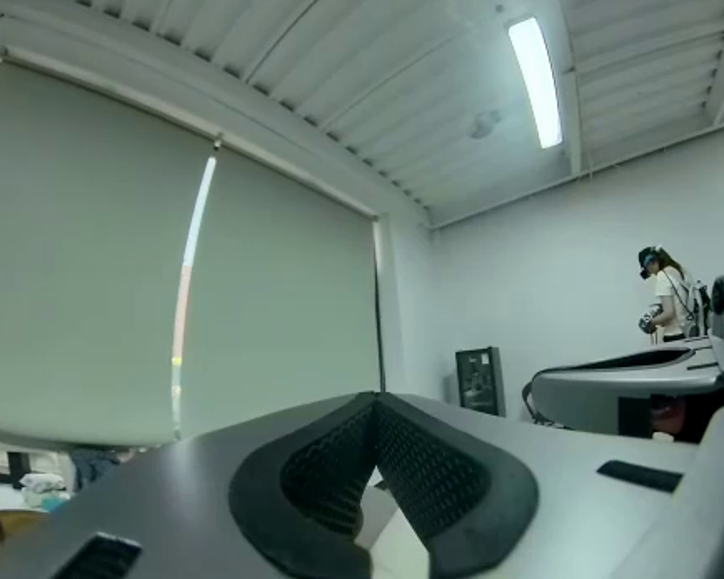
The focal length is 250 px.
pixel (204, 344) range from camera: 1.3 m
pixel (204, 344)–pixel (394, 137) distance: 2.2 m
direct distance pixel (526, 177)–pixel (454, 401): 2.8 m
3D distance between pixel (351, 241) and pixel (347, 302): 0.6 m
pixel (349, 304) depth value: 2.2 m
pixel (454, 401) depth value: 2.8 m
